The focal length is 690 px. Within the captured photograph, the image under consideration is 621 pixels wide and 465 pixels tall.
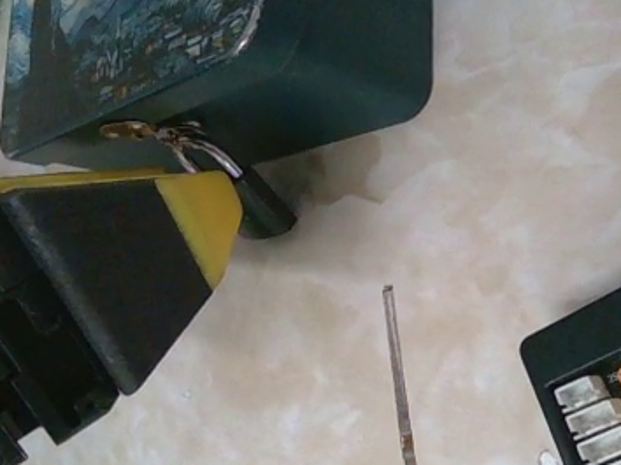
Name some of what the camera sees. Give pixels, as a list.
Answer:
- key (400, 386)

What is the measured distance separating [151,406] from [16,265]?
6.73 inches

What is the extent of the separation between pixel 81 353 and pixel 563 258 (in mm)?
133

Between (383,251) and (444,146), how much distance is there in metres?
0.04

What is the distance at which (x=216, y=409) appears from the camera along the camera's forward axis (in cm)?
29.7

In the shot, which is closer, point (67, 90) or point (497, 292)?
point (497, 292)

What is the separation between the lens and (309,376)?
257mm

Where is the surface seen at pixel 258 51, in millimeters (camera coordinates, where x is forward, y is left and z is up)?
(188, 13, 48)

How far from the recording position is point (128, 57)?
0.23 metres

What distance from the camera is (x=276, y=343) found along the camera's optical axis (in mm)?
274

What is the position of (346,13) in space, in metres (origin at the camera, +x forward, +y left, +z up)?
(0.205, -0.011, 0.064)

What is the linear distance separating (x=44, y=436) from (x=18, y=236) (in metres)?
0.28

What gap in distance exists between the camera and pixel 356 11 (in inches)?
8.18

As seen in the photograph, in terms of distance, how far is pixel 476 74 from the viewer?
0.22 meters

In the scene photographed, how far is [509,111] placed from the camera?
20.7 centimetres

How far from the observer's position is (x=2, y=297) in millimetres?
181

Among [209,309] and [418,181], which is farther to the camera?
[209,309]

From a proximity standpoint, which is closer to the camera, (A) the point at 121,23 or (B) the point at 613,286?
(B) the point at 613,286
